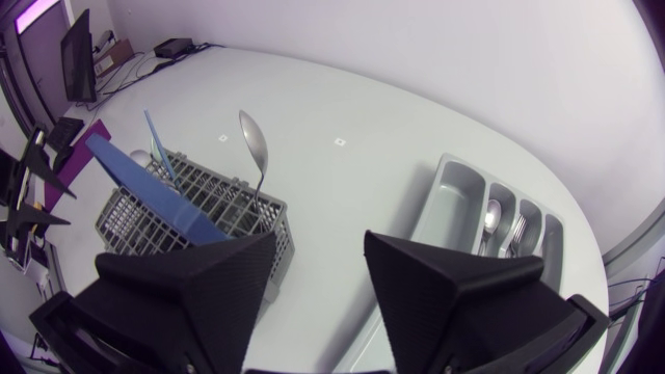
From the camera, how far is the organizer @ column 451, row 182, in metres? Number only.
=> 0.353
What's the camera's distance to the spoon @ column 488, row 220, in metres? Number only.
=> 0.300
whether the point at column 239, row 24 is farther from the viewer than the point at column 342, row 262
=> yes
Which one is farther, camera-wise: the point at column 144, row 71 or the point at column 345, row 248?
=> point at column 144, row 71
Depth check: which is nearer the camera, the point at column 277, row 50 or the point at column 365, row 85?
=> point at column 365, row 85
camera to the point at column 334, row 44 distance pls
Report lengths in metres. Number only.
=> 0.587
